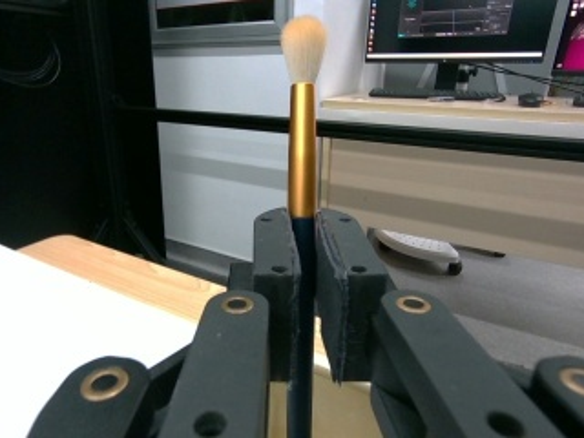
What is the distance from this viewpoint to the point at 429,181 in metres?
1.245

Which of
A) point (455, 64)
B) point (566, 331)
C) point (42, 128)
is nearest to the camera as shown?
point (42, 128)

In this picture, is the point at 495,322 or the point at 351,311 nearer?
the point at 351,311

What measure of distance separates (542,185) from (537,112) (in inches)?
7.71

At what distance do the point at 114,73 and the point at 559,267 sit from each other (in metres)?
2.043

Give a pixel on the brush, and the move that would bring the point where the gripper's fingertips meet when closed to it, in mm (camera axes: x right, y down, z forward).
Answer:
(300,119), offset (-1, -28, -25)

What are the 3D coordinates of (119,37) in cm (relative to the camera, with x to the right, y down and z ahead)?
(-62.4, -65.6, 139.0)

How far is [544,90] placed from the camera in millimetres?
1559

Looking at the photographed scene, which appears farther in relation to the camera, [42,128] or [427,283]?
[427,283]

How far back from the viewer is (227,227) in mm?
1677

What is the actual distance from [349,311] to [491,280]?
6.126ft

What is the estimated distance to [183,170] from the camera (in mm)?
1708

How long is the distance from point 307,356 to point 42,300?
0.392 m

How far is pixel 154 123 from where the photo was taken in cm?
155.3

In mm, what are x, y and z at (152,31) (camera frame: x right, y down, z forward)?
(-551, -737, 1523)

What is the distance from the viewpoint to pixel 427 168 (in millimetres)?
1232

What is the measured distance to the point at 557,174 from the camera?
1076mm

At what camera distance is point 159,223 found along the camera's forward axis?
1.747 metres
